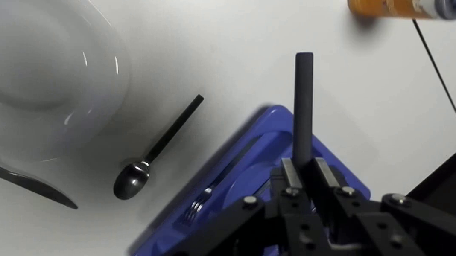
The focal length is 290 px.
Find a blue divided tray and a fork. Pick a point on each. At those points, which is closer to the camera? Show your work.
Blue divided tray: pixel (279, 114), depth ~ 41.2 cm
Fork: pixel (303, 106), depth ~ 16.1 cm
Compare the depths: 16.1 < 41.2
Answer: fork
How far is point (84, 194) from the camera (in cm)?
43.2
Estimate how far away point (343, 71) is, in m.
0.47
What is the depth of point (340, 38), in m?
0.44
